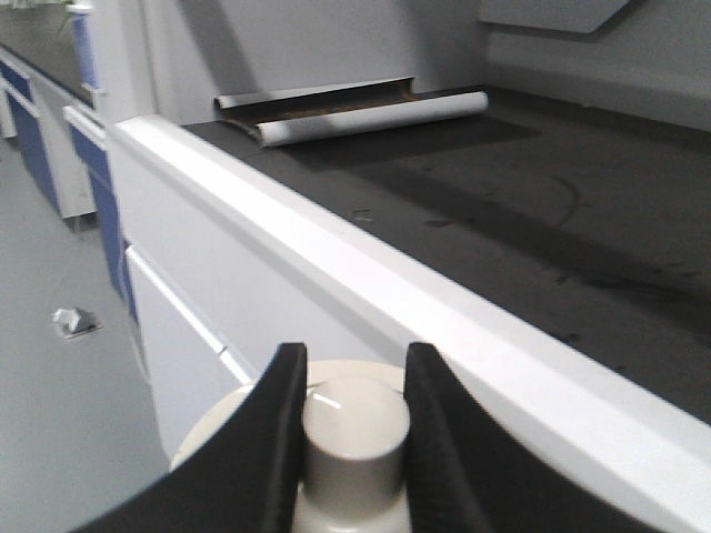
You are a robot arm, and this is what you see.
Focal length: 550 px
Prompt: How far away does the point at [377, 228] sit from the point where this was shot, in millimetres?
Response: 530 millimetres

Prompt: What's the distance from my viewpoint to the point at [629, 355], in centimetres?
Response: 36.7 centimetres

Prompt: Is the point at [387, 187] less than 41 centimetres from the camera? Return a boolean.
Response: false

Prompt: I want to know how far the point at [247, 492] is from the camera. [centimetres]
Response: 7.2 centimetres

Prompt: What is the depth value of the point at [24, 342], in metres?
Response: 1.667 metres

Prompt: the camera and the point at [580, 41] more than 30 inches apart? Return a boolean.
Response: true

